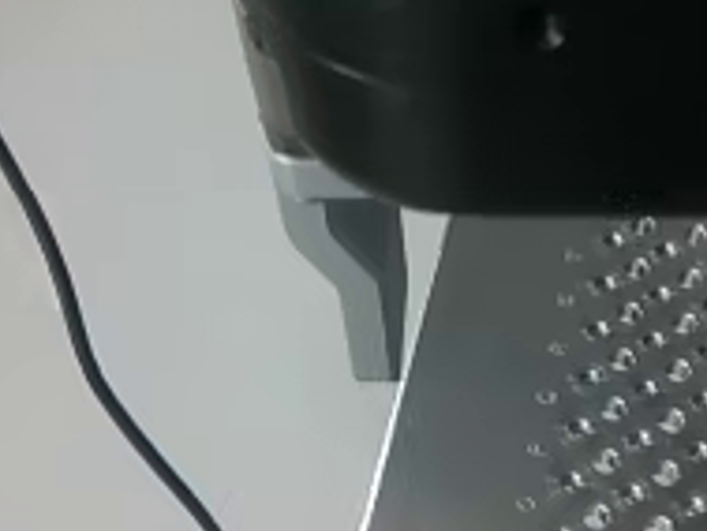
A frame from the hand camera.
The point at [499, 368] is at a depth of 38.9 centimetres.
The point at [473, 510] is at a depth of 36.1 centimetres.
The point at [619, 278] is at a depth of 40.7 centimetres.
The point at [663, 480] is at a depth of 36.6 centimetres.
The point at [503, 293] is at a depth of 40.6 centimetres.
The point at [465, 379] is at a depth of 38.8 centimetres.
